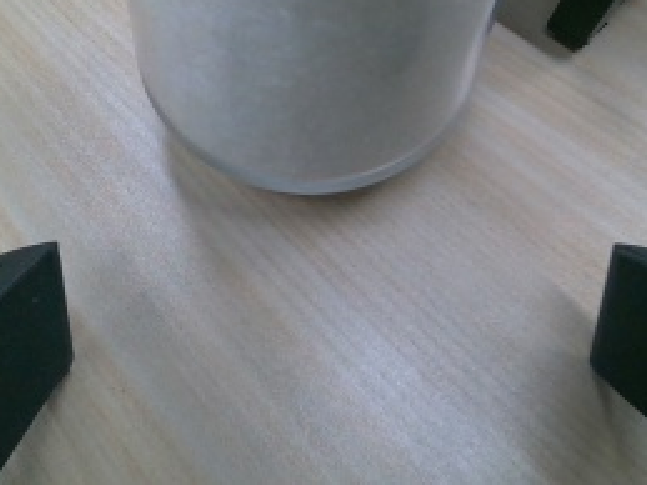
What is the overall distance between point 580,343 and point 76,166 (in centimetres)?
13.0

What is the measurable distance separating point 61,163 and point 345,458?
9.9 centimetres

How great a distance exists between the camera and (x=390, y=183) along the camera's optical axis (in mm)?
145

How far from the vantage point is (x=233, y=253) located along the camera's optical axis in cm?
13.1

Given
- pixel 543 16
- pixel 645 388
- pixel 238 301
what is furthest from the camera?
pixel 543 16

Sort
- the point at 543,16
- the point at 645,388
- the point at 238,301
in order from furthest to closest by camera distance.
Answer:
the point at 543,16 → the point at 238,301 → the point at 645,388

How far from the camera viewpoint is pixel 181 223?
131mm

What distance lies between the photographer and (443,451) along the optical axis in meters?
0.116

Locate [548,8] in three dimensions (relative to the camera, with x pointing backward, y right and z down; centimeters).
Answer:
(-17.7, 7.2, -7.5)

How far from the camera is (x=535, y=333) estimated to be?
12.8 centimetres

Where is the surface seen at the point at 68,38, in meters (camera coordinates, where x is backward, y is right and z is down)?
(-0.152, -0.075, -0.060)

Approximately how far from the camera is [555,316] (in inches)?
5.11

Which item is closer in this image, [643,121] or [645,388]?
[645,388]

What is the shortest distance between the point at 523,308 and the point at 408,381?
1.28 inches

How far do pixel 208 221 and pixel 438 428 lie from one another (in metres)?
0.071

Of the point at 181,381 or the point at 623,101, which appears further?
the point at 623,101

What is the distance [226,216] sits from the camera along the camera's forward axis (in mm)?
135

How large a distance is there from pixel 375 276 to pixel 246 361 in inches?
1.45

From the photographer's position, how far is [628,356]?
92mm

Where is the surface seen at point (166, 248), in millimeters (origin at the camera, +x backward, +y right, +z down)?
(-127, -38, 1)

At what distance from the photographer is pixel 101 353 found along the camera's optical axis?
11.6 cm

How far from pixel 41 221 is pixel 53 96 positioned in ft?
0.123

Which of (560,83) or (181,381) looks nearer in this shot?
(181,381)
